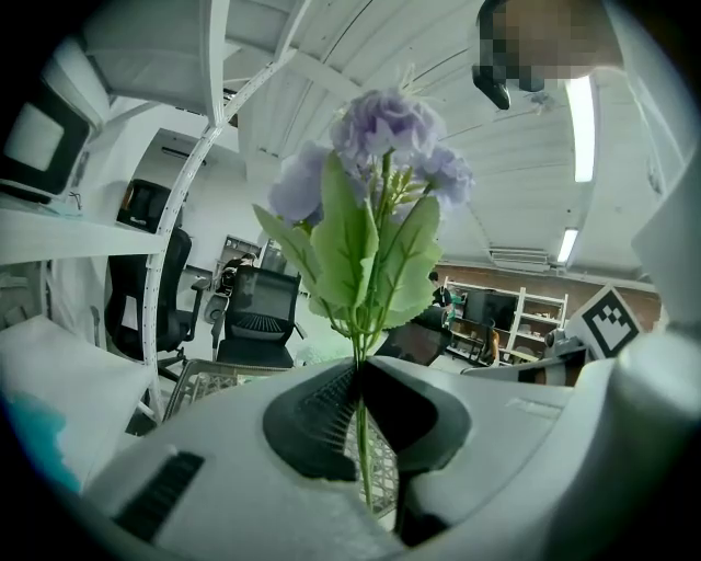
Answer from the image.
Q1. Which of these is closer to the viewer: pixel (474, 316) or the purple flowers at (383, 132)?
A1. the purple flowers at (383, 132)

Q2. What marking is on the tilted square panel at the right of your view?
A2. A blocky black-and-white square marker

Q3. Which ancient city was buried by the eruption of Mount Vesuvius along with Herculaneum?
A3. Pompeii

Q4. How far from the camera would you say pixel (380, 207) is (cm)?
A4. 9 cm

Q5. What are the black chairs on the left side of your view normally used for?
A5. Sitting on

Q6. Depth to pixel (429, 208), please. (Unit: cm)
A6. 9 cm

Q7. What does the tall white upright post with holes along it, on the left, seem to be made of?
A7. It seems to be made of white-painted metal.

